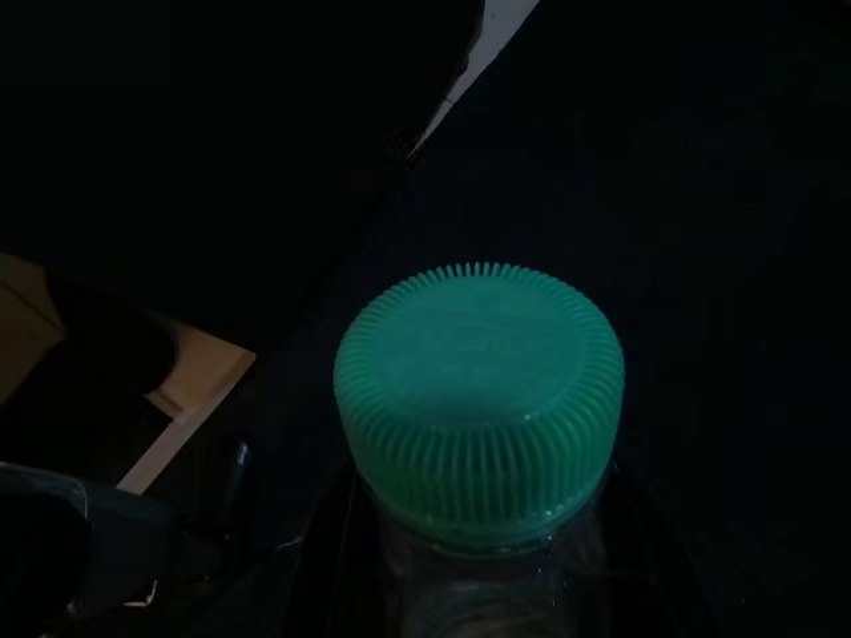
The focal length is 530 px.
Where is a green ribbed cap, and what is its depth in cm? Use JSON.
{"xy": [480, 372], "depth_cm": 6.3}
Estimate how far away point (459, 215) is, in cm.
64.7
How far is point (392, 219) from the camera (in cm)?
65.1
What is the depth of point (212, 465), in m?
0.62
